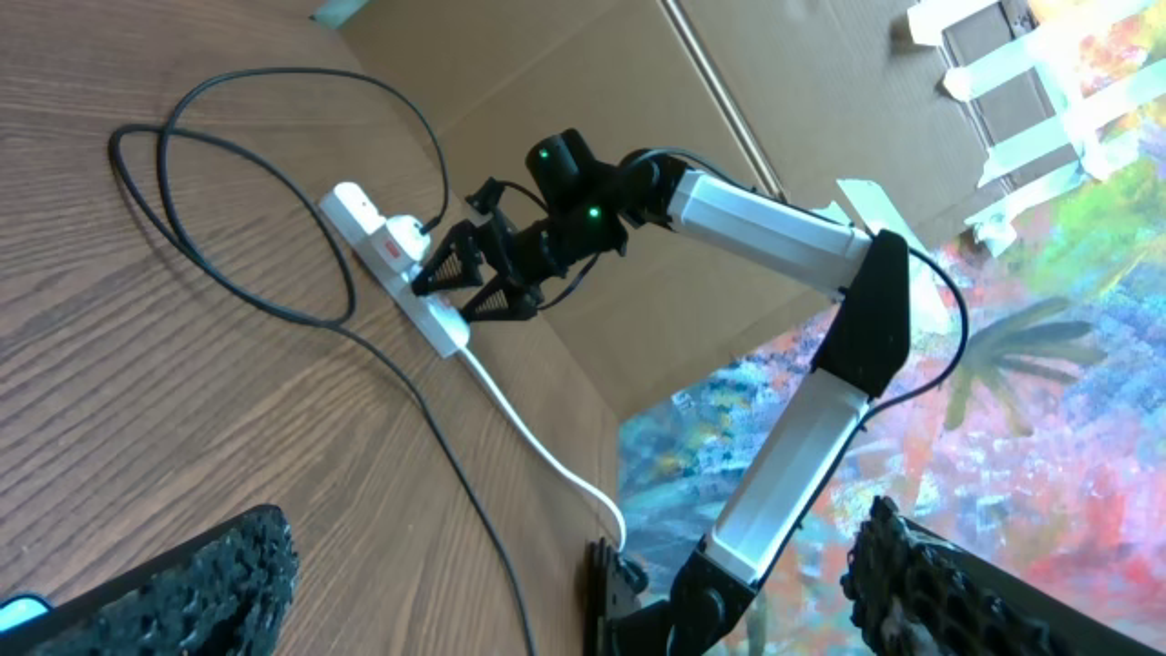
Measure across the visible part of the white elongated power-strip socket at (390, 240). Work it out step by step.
Physical size ≈ 20.3 cm
Edges: (343, 182), (468, 337)
Apparent size = √((468 - 343)² + (337 - 182)²) = 199 px
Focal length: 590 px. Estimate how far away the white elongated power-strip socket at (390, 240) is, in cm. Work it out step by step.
Distance from the camera = focal length · physical size / apparent size = 590 · 20.3 / 199 = 60.2 cm
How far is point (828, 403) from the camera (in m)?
0.50
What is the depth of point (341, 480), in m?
0.41
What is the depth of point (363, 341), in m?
0.52
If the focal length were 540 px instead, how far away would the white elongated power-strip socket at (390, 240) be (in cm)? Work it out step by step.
Distance from the camera = focal length · physical size / apparent size = 540 · 20.3 / 199 = 55.1 cm
